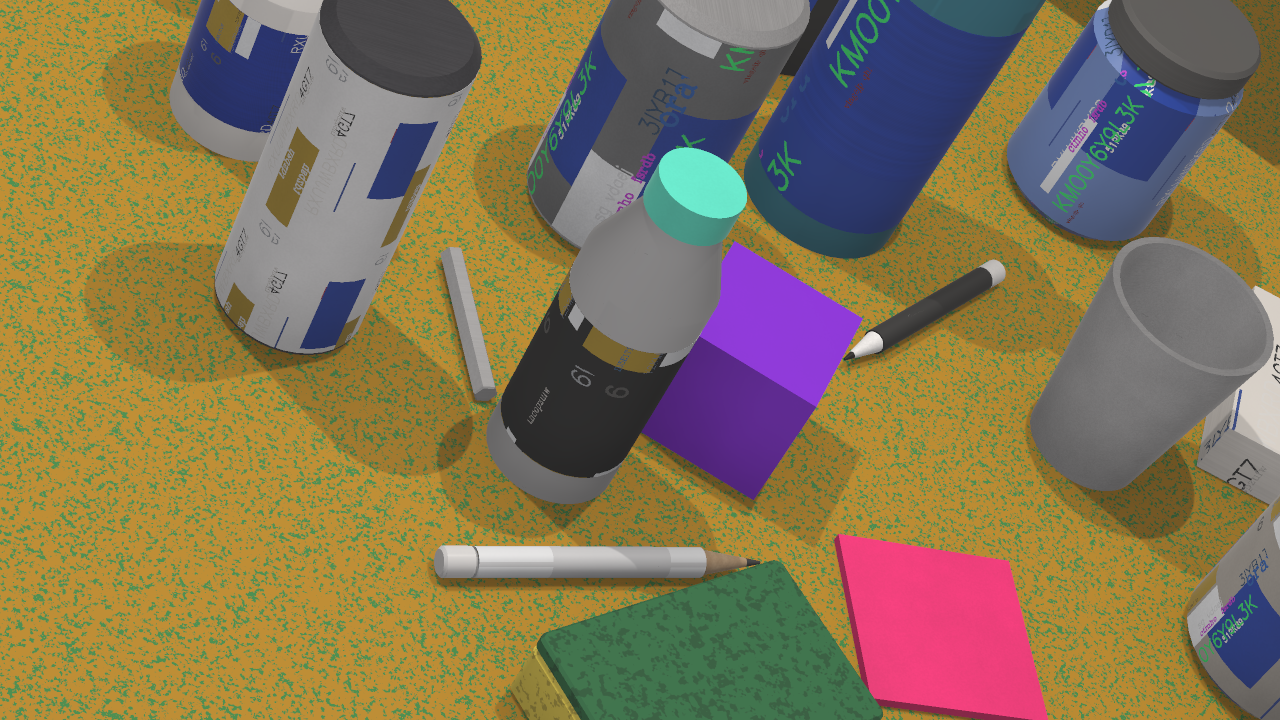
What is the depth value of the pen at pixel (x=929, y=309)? roughly 101.9 centimetres
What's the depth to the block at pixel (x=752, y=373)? roughly 89.3 centimetres
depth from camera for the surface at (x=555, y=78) roughly 103.9 centimetres
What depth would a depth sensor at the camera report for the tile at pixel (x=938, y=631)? roughly 91.6 centimetres
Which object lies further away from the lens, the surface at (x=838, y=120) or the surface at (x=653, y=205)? the surface at (x=838, y=120)
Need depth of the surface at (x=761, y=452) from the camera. roughly 91.3 centimetres
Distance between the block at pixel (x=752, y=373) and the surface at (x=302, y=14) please roughly 19.7 centimetres
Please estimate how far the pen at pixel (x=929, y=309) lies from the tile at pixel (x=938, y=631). roughly 15.5 centimetres
